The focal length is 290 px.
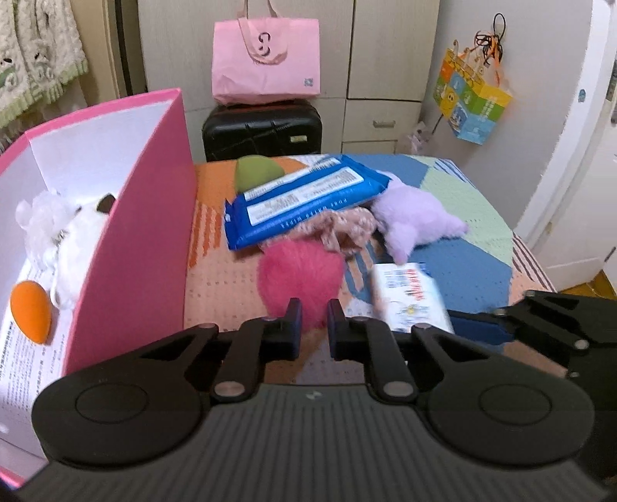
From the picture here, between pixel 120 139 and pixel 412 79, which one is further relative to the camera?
pixel 412 79

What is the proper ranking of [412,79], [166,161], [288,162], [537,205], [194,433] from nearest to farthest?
[194,433] < [166,161] < [288,162] < [537,205] < [412,79]

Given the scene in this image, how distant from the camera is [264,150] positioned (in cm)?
79.3

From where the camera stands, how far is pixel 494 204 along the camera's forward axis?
74.9cm

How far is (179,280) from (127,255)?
0.08 m

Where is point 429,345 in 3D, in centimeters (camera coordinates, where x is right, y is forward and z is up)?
(3.7, 8.0, -3.3)

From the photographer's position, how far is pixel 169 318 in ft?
0.49

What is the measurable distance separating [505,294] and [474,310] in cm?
4.5

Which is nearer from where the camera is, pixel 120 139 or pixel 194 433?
pixel 194 433

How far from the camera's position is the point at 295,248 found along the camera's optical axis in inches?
6.79

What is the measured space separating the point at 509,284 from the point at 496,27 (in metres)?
0.83

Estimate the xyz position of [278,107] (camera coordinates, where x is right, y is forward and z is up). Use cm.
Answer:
(-9.8, 79.3, 38.9)

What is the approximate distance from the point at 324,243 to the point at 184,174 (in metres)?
0.14

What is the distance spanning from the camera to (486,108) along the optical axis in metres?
0.62

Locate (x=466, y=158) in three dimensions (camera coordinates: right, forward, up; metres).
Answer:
(0.528, 0.859, 0.272)

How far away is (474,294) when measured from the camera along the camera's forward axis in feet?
0.69

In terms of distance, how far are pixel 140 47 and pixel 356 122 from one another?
86.1cm

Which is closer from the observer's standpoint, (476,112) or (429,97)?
(476,112)

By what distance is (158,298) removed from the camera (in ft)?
0.45

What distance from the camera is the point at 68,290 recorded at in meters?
0.13

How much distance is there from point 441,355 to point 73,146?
13.53 inches

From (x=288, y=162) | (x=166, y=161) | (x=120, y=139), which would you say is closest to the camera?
(x=166, y=161)

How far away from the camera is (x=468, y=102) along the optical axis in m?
0.65
